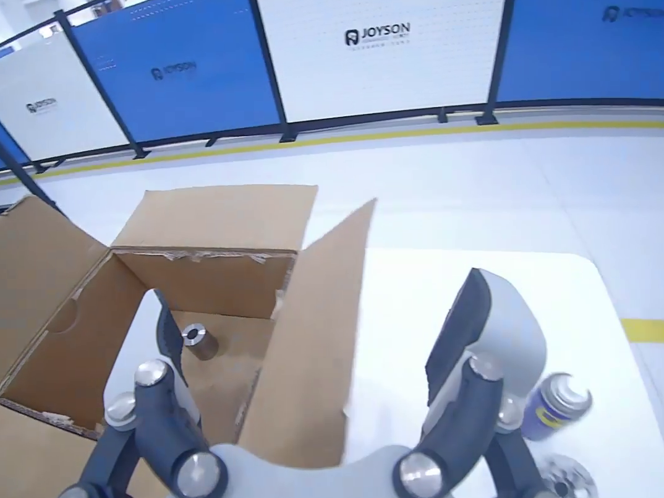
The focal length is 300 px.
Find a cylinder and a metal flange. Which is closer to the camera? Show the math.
Cylinder: at (201, 341), depth ≈ 43.2 cm
Metal flange: at (568, 484), depth ≈ 25.2 cm
Depths: 25.2 < 43.2
Answer: metal flange
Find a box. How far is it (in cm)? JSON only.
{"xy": [30, 278], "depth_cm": 35.2}
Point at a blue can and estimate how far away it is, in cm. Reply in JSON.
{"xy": [549, 410], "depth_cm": 27.4}
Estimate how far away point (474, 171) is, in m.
1.730
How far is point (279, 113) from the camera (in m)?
2.324
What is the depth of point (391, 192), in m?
1.729
